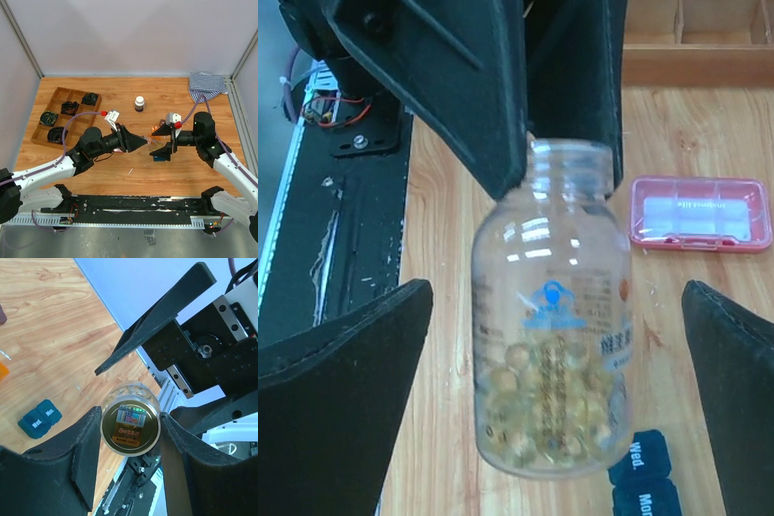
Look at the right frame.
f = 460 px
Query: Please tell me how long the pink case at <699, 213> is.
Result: Around 0.114 meters
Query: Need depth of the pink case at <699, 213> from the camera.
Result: Around 0.383 meters
